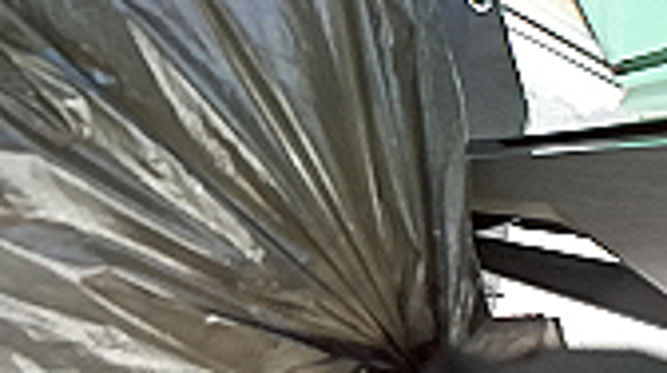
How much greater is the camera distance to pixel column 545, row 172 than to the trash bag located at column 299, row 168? ~4.1 centimetres
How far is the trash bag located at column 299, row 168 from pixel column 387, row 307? ~6.1 centimetres
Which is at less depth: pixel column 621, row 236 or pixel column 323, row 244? pixel column 323, row 244
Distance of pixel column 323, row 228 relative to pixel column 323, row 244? ~0.6 centimetres
